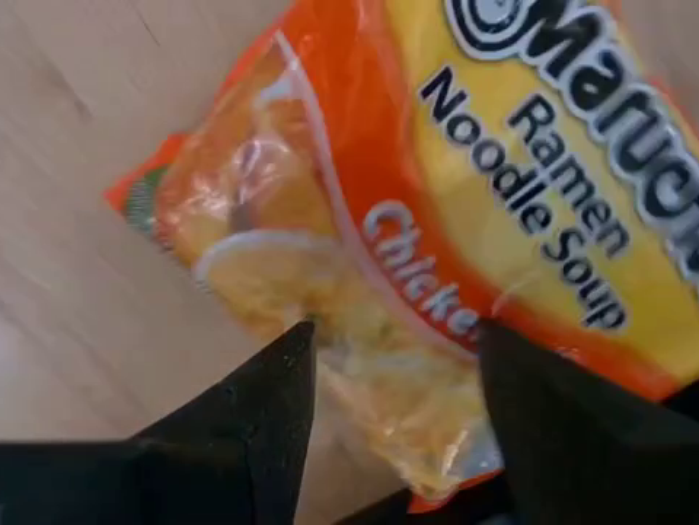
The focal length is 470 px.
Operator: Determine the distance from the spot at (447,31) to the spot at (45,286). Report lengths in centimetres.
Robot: Approx. 13.3 centimetres.
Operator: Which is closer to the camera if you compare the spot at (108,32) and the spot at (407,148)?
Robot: The spot at (407,148).
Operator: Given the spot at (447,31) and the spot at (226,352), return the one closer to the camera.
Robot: The spot at (447,31).
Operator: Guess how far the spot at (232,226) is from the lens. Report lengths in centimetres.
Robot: Approx. 11.3 centimetres.
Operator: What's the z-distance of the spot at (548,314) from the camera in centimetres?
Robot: Approx. 11.1 centimetres.
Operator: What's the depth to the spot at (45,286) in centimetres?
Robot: Approx. 14.3 centimetres.
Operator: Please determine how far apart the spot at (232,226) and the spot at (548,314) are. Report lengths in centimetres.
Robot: Approx. 7.8 centimetres.
